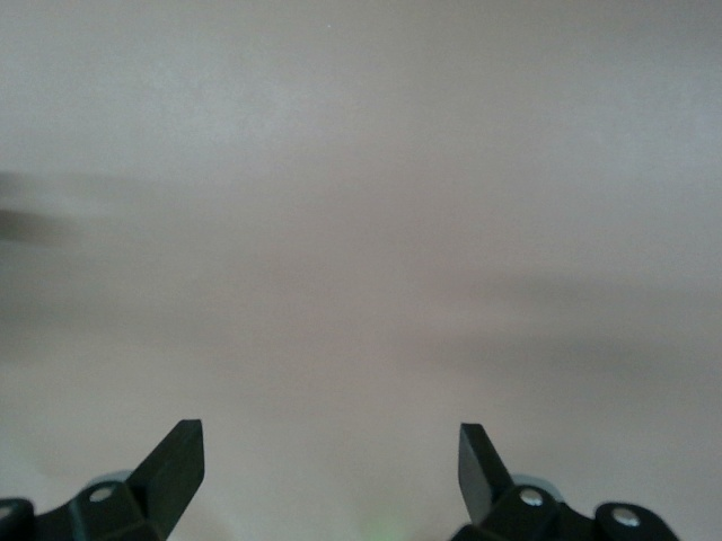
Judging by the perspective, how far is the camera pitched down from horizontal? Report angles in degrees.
77 degrees
